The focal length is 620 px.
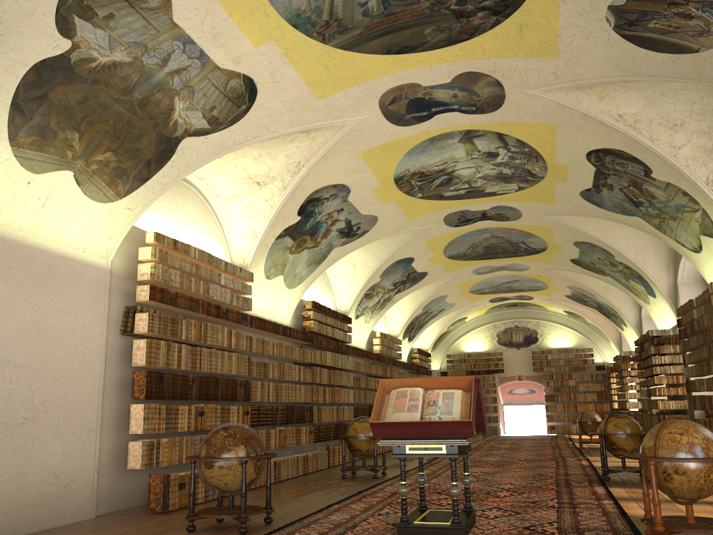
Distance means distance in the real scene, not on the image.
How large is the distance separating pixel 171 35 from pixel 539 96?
6.72 m

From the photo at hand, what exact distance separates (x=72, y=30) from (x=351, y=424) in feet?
34.2

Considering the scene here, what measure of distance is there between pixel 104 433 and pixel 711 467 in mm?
8832

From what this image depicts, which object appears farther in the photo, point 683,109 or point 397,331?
point 397,331

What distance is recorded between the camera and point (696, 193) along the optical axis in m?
12.3

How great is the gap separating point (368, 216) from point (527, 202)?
4665mm

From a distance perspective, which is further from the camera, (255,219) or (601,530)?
(255,219)

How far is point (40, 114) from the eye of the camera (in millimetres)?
8350

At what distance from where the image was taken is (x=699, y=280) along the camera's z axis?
18.9 m

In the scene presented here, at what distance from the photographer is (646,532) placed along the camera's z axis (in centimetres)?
746

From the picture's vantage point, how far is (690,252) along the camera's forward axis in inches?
589

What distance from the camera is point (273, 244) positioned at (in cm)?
1529

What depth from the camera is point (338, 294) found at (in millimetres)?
22219

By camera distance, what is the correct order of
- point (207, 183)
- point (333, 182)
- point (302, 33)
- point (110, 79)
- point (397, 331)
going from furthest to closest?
point (397, 331) > point (333, 182) > point (207, 183) > point (302, 33) > point (110, 79)

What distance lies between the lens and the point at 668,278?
1930cm

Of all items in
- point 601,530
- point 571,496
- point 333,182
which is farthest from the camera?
point 333,182

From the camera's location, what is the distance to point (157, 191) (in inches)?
433

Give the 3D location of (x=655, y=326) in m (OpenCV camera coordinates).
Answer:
(12.72, 1.98, 26.26)

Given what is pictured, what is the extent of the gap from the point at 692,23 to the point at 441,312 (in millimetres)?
25040

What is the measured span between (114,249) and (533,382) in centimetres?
3072

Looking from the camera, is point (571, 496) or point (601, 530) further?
point (571, 496)

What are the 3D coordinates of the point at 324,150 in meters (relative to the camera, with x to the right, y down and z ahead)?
(-0.69, -2.75, 13.17)

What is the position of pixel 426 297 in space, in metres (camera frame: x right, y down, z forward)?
(3.23, 0.83, 28.52)
